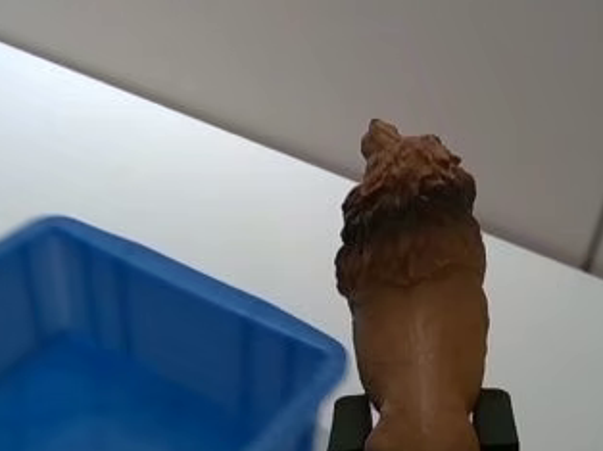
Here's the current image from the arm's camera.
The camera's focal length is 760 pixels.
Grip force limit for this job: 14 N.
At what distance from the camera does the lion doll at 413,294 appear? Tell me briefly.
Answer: 162 mm, roughly.
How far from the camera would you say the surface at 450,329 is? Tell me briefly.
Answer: About 160 mm.
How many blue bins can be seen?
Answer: Just one
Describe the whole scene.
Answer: A brown animal figure with a shaggy, darker top is held between two dark gripper fingers at the lower right. A blue plastic bin sits on a white surface to the left. Behind them is a plain greyish background.
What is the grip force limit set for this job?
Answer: The grip force limit is 14 N.
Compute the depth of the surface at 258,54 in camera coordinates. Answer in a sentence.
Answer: I'd say 593 mm.
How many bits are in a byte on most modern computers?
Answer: Eight bits
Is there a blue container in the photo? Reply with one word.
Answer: Yes
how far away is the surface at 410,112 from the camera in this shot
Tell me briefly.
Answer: About 539 mm from the camera.
